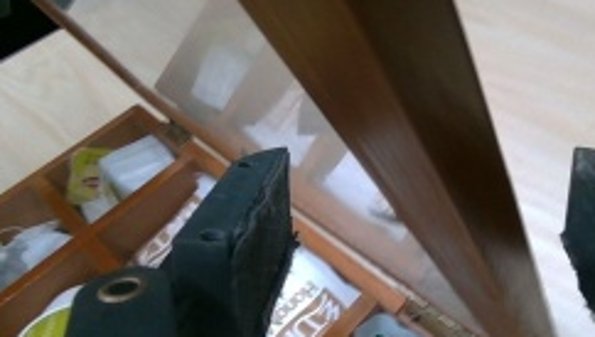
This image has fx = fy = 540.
Q: Camera-to-spot at (539, 45) range?
A: 335 millimetres
Q: which one closer to camera, the spot at (551, 45) or the spot at (25, 279)?
A: the spot at (25, 279)
Q: How far does the camera sit from the spot at (57, 308)?
A: 234 millimetres
Q: depth from camera for the spot at (67, 303)
A: 237 millimetres
